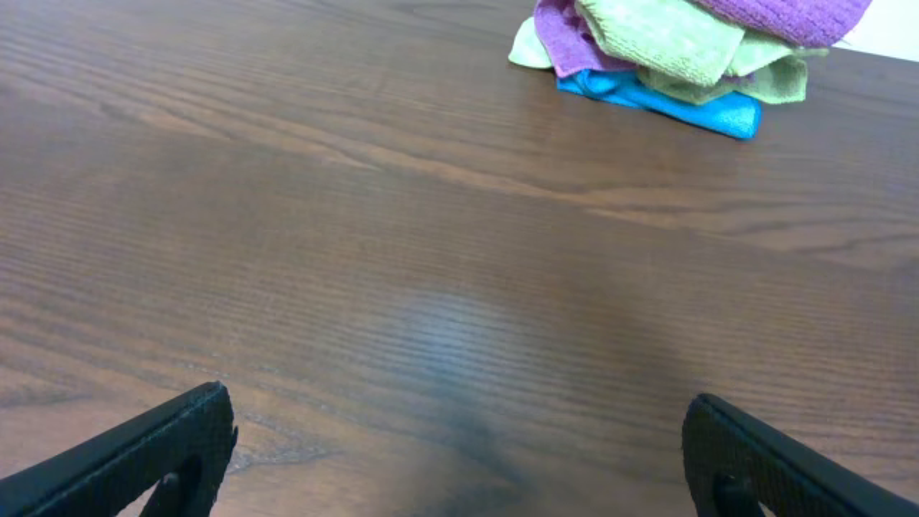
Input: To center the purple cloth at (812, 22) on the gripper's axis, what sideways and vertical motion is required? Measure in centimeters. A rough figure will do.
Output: 24 to the right and 9 up
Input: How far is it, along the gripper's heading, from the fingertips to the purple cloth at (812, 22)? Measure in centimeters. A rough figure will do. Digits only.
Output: 28
